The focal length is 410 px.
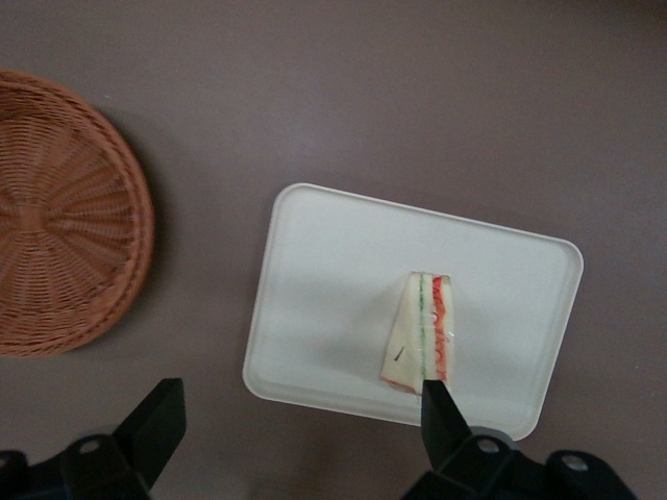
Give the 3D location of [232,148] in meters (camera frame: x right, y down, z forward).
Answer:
(-0.118, -0.122, 0.459)

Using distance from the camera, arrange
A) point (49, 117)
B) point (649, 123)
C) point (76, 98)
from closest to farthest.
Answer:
point (76, 98) → point (49, 117) → point (649, 123)

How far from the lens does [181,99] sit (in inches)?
17.70

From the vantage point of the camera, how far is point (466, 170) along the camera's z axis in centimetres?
47.1

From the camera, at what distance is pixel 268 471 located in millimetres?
517

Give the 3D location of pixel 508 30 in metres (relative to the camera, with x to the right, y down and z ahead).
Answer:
(0.193, -0.253, 0.451)

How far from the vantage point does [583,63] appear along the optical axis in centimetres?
45.8

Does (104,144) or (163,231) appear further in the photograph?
(163,231)

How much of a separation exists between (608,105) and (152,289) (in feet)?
1.882

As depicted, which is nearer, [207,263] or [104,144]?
[104,144]

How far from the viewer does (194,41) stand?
1.450 ft

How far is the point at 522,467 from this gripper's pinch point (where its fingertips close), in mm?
86

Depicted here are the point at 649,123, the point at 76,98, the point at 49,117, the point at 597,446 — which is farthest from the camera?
the point at 597,446

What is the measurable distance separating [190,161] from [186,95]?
0.240ft

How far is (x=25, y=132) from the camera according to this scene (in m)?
0.435

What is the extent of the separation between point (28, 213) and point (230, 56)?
285 mm

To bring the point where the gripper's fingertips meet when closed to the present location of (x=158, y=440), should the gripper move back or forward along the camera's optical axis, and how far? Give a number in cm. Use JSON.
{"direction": "back", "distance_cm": 3.7}

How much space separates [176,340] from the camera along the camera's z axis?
19.19 inches

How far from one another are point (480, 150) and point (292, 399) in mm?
376

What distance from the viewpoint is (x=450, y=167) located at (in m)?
0.470

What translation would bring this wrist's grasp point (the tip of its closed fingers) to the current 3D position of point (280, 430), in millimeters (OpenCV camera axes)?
(-58, 169, 346)

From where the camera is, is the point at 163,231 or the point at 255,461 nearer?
the point at 163,231

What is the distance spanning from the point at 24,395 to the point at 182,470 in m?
0.213

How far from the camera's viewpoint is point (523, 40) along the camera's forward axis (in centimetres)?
45.3

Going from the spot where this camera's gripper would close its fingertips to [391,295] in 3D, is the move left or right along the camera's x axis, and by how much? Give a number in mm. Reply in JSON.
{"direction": "right", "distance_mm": 78}

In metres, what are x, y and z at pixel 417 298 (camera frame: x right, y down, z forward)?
(0.097, 0.052, 0.485)

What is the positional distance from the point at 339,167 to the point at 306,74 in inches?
4.27
